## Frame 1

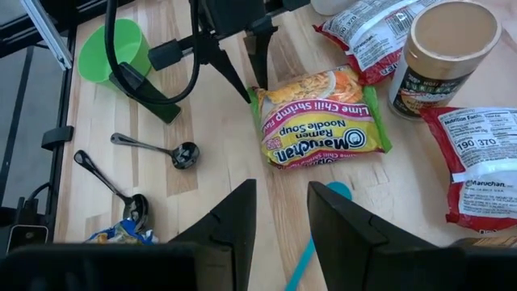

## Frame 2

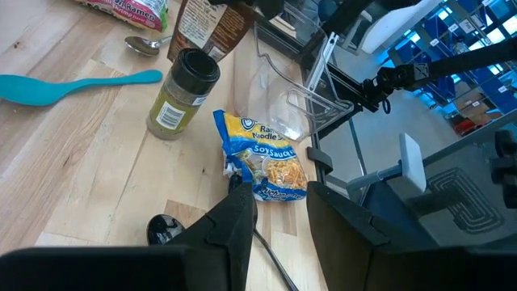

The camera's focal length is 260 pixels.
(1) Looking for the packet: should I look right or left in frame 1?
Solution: right
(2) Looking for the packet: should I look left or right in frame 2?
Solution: left
